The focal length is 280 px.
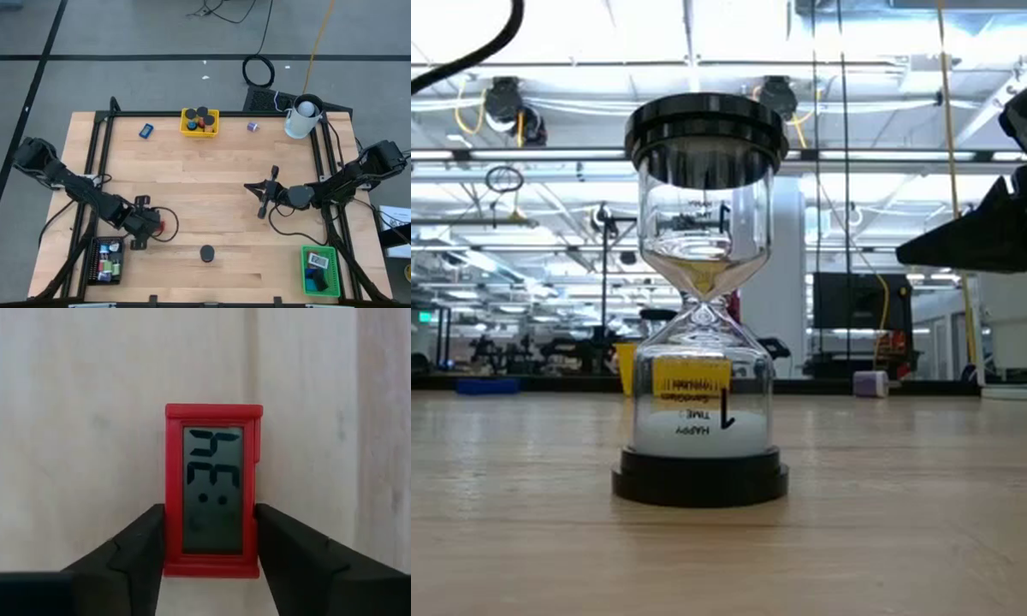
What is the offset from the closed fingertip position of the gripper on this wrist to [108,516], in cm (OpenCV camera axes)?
(-4.2, 0.3, 0.5)

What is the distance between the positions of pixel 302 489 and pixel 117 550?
82mm

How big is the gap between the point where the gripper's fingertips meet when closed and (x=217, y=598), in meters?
0.04

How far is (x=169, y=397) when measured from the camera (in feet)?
0.39

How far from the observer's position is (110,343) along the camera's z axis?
117 millimetres

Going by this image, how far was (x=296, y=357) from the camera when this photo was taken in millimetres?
121

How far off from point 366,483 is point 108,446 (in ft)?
0.36

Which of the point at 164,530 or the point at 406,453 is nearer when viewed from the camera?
the point at 164,530

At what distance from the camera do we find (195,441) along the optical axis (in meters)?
0.10

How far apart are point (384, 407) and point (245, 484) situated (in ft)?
0.24

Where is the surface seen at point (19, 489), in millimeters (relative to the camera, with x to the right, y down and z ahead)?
(-81, 12, 113)

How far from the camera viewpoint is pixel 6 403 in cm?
11.4

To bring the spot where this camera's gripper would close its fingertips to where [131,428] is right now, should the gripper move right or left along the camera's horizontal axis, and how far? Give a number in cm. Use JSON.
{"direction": "left", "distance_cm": 3.3}

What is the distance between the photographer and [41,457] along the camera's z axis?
0.11m

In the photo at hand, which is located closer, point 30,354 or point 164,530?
point 164,530

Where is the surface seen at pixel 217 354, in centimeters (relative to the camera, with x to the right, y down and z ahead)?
(0.5, -4.6, 11.9)

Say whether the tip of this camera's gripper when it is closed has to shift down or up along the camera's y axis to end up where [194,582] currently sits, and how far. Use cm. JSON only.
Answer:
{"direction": "down", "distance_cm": 3.0}

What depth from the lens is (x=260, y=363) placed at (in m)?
0.12

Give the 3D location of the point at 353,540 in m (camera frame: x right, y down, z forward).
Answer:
(0.061, 0.033, 0.119)

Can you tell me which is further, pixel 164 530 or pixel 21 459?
pixel 21 459

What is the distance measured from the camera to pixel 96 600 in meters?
0.04

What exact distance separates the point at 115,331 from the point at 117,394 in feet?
0.09

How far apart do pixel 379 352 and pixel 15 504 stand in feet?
0.55

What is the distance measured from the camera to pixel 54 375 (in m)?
0.12

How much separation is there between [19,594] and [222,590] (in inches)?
3.78
